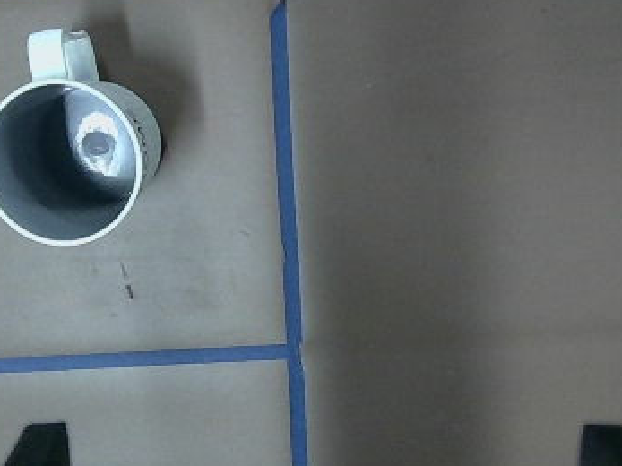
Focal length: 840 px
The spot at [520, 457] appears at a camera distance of 0.547 m.
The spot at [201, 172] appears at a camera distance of 0.498 m.
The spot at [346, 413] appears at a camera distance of 0.537 m.
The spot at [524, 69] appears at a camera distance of 0.488 m.
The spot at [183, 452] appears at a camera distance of 0.540 m.
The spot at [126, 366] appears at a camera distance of 0.526 m.
